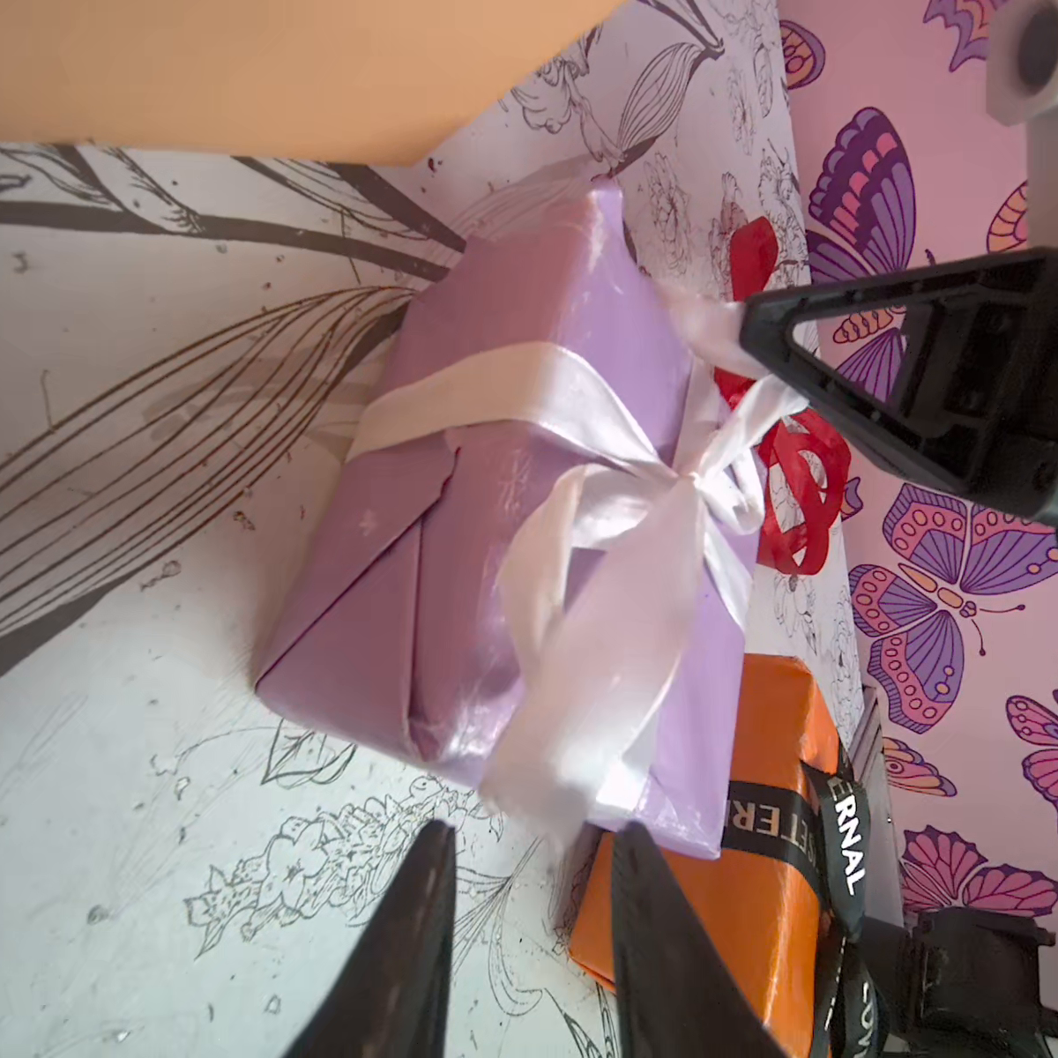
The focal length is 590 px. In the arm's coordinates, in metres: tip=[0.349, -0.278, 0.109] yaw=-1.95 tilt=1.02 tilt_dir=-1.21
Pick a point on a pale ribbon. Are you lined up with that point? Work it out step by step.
Pale ribbon: at (611, 494)
Where the gripper would land, going straight down: (261, 760)
Error right in the picture ≈ 0.034 m
Error up in the picture ≈ 0.061 m
Picture right, in the arm's axes = (cos(yaw), sin(yaw)) = (cos(-1.95), sin(-1.95)) = (-0.370, -0.929)
Picture up, in the arm's axes = (-sin(yaw), cos(yaw)) = (0.929, -0.370)
Move = error right × picture right + error up × picture up = 0.034 × (-0.370, -0.929) + 0.061 × (0.929, -0.370) = (0.044, -0.054) m
Target = tip + move = (0.349, -0.278) + (0.044, -0.054) = (0.393, -0.332) m
Length of the move = √(0.044² + (-0.054)²) = 0.070 m
Lined up (within 0.02 m)? 0.070 ≥ 0.02, so no
